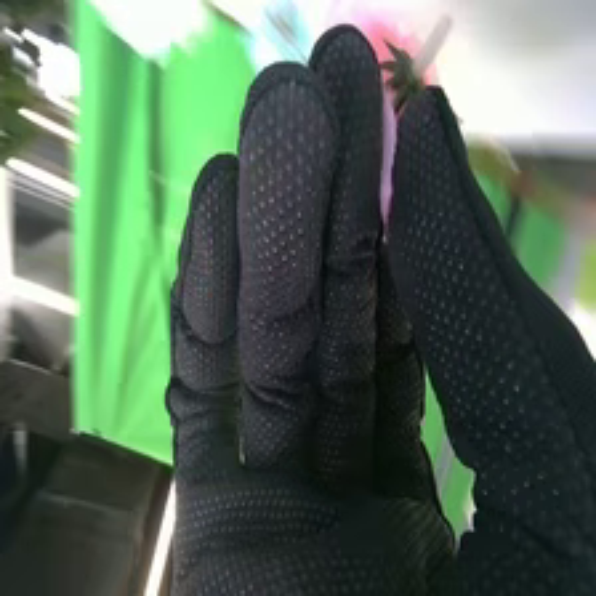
Question: Depth to pixel (27, 349), please. (in feet) Format: JSON
Answer: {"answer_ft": 10.1}

Question: How much distance separates the camera from pixel (75, 373)? (in feet) Format: JSON
Answer: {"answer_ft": 4.2}

Question: Which of pixel (211, 113) or pixel (19, 62) is the shorter distance from the camera? Format: JSON
Answer: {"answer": "pixel (211, 113)"}

Question: Next: pixel (139, 203) or pixel (19, 339), which is closer to the camera? Format: JSON
Answer: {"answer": "pixel (139, 203)"}

